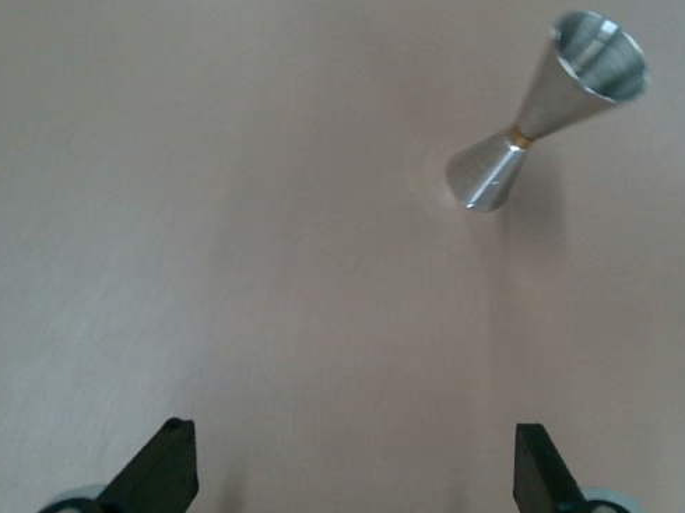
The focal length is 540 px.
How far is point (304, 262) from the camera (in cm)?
26.5
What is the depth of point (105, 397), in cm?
21.4
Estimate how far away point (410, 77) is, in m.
0.338
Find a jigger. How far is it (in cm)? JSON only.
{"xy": [590, 71], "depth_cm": 23.7}
